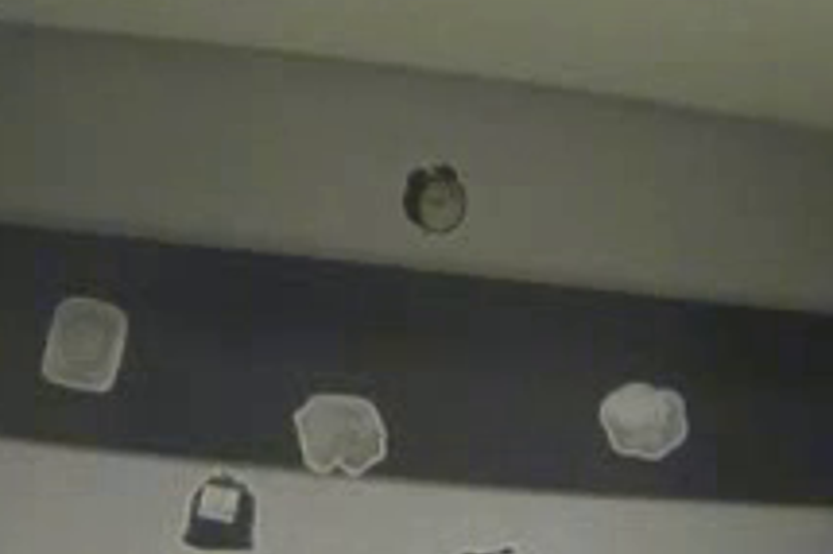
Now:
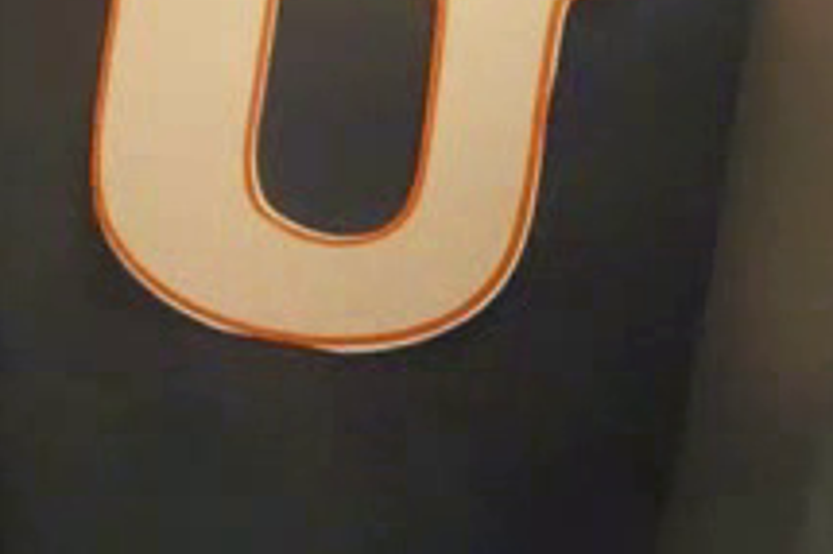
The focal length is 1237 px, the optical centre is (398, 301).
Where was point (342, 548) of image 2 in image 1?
out of view
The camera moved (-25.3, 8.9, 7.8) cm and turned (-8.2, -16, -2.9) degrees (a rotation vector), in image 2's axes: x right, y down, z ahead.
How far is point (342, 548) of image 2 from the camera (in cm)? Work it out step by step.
Match in image 1: out of view, so can't triangulate
Estimated depth ≈ 77.9 cm
